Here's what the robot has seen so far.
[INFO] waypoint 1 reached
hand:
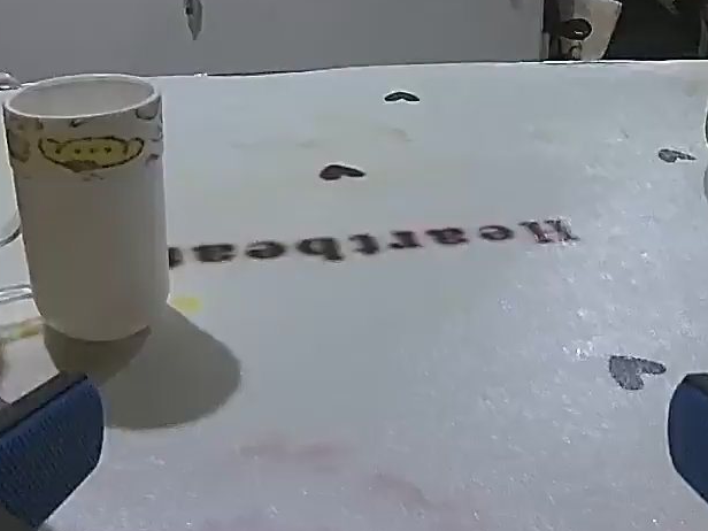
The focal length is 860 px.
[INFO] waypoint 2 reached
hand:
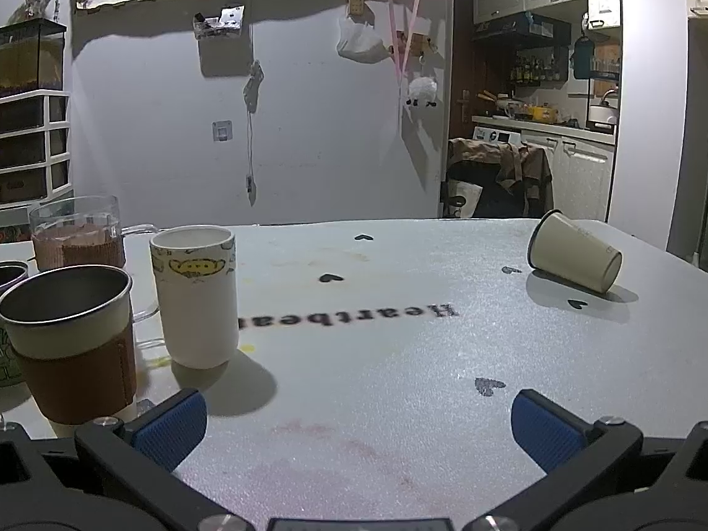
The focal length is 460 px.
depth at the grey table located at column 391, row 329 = 43 centimetres.
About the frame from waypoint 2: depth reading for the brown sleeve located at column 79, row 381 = 21 centimetres.
